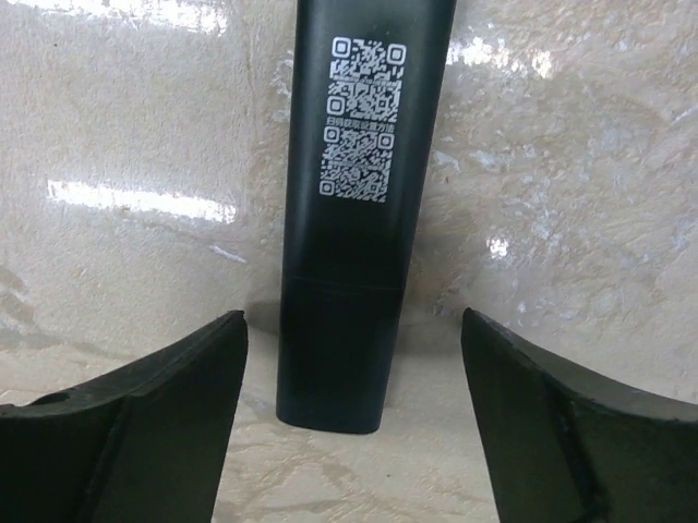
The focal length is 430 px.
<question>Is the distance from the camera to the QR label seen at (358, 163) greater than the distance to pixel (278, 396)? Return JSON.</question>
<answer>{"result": false}</answer>
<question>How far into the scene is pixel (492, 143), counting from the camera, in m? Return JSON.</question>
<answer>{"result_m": 0.128}</answer>
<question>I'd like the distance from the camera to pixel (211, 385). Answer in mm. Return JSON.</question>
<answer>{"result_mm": 111}</answer>
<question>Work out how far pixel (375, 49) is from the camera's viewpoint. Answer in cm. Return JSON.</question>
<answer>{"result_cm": 10.6}</answer>
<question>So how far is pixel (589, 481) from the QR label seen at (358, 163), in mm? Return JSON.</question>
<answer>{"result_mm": 86}</answer>
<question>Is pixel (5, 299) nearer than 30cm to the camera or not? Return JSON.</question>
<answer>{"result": true}</answer>
